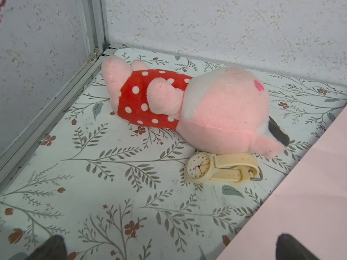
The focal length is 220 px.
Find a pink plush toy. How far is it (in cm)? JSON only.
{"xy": [194, 110], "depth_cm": 20.2}
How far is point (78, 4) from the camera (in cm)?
40.1
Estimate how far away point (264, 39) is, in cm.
41.4
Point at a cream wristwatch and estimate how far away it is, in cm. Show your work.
Position in the image: (217, 168)
Edges: (184, 167), (260, 170)
Span in the image = √((260 - 184)² + (170 - 167)²) = 76 px
Actual span ≈ 7.7 cm
Depth = focal length · actual span / span in the image = 220 · 7.7 / 76 = 22.3 cm
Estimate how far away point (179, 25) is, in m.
0.43
